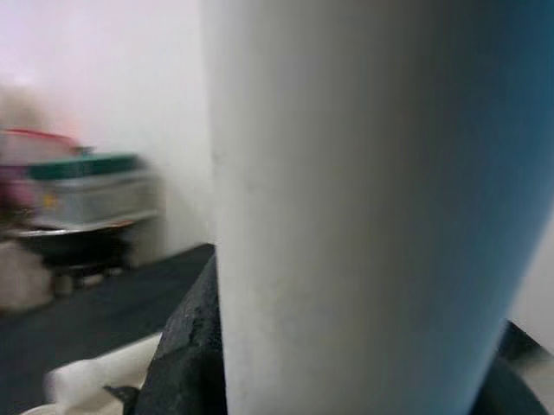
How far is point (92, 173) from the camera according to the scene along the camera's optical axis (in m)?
0.910

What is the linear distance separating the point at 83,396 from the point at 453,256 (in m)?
0.504

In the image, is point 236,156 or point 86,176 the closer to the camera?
point 236,156

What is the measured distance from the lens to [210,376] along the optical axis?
0.066m

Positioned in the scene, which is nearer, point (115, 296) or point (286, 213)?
point (286, 213)

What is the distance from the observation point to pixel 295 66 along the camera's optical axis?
0.046 m

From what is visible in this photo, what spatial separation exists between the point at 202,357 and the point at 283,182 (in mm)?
39

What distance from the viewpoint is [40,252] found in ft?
2.935

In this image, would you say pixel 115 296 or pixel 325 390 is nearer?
pixel 325 390

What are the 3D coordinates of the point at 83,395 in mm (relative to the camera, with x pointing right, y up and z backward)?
(-241, -226, -421)

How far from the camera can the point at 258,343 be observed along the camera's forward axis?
6.3 centimetres

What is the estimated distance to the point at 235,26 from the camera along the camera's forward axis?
4.7 centimetres

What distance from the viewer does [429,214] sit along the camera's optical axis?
0.166 ft

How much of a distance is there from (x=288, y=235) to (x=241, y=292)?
1.6 centimetres

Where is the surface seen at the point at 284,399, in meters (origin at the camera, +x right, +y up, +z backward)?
(0.000, -0.035, -0.064)

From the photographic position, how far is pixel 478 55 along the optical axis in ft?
0.140

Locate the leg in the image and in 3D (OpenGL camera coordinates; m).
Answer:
(347, 208), at (0.009, 0.000, -0.050)

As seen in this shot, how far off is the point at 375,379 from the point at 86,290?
0.903 metres
